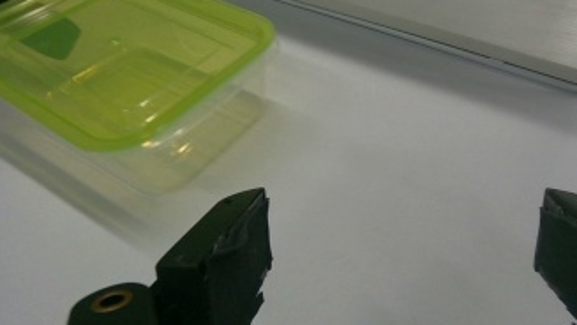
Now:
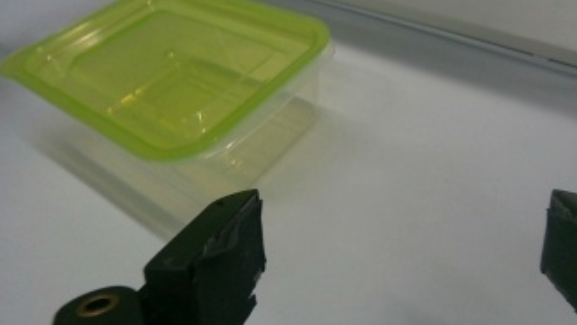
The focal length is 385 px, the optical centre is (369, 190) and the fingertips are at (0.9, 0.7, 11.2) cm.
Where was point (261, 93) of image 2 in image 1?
[208, 85]
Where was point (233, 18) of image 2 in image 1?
[180, 8]
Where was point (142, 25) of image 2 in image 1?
[84, 9]
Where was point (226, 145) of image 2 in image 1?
[171, 136]
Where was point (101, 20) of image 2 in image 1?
[40, 0]
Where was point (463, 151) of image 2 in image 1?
[420, 148]
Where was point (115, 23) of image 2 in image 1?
[55, 5]
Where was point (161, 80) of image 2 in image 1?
[103, 67]
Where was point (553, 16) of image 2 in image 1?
[507, 21]
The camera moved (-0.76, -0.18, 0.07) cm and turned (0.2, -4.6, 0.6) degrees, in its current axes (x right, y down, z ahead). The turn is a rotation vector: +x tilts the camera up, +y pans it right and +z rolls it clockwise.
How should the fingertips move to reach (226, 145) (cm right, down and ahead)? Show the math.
Same point in image 1: (171, 136)
Lens distortion: small
Without the rotation = (171, 136) rotated by (-0.2, 4.6, -0.6) degrees = (208, 141)
Parallax in x = 208 - 226 = -18 px
Pixels from centre = 208 - 369 = -161 px
Depth = (focal length × move right - pixels from centre × move ahead) / parallax = (385 × (-0.76) - (-161) × 0.07) / (-18) = (-292.6 - (-11.27)) / (-18) = -281.33 / (-18) = 15.6 cm
Right of the camera = (x - centre x) × depth / focal length = (226 - 369) × 15.6 / 385 = -5.8 cm
Down from the camera = (y - centre y) × depth / focal length = (145 - 190) × 15.6 / 385 = -1.8 cm
From the fingertips = (right, down, depth) - fingertips = (-5.8, -1.8, 15.6) - (0.9, 0.7, 11.2) = (-6.7, -2.5, 4.4) cm
Would the fingertips close on that exact spot? no
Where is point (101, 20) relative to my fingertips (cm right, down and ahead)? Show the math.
Same point in image 1: (40, 0)
Lens distortion: small
Without the rotation = (40, 0) rotated by (-0.2, 4.6, -0.6) degrees = (89, 16)
Parallax in x = 89 - 101 = -12 px
Pixels from centre = 89 - 369 = -280 px
Depth = (focal length × move right - pixels from centre × move ahead) / parallax = (385 × (-0.76) - (-280) × 0.07) / (-12) = (-292.6 - (-19.6)) / (-12) = -273 / (-12) = 22.8 cm
Right of the camera ≈ -16.1 cm
Down from the camera ≈ -10.2 cm
From the fingertips = (right, down, depth) - fingertips = (-16.1, -10.2, 22.8) - (0.9, 0.7, 11.2) = (-17.0, -10.9, 11.6) cm
Would the fingertips close on that exact spot? no
